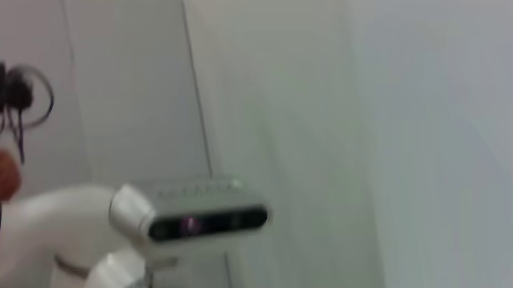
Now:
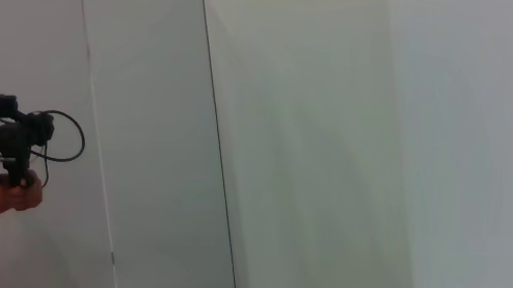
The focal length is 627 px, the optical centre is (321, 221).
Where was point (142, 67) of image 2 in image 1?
[128, 68]
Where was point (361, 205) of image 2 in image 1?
[342, 196]
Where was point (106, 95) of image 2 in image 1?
[95, 97]
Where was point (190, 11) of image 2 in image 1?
[171, 12]
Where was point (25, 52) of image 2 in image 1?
[14, 60]
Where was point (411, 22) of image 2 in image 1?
[373, 39]
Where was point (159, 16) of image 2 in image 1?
[141, 18]
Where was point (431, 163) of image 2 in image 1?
[396, 164]
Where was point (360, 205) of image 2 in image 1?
[341, 196]
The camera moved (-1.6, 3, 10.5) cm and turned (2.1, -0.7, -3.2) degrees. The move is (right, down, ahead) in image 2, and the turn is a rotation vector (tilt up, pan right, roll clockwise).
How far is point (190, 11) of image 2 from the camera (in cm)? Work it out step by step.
In image 1: (171, 12)
Lens distortion: small
Without the rotation = (171, 12) rotated by (-2.1, 0.7, 3.2) degrees = (192, 30)
Disparity in y = 30 - 11 = 19 px
Pixels from centre = 30 - 221 = -191 px
Depth = (focal length · move down - pixels from centre · move ahead) / disparity = (627 · 3 - (-191) · 10.5) / 19 = (1881 - (-2005.5)) / 19 = 3886.5 / 19 = 204.6 cm
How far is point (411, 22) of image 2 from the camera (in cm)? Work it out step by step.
In image 1: (373, 39)
Lens distortion: small
Without the rotation = (373, 39) rotated by (-2.1, 0.7, 3.2) degrees = (390, 67)
Disparity in y = 67 - 22 = 45 px
Pixels from centre = 67 - 221 = -154 px
Depth = (focal length · move down - pixels from centre · move ahead) / disparity = (627 · 3 - (-154) · 10.5) / 45 = (1881 - (-1617)) / 45 = 3498 / 45 = 77.7 cm
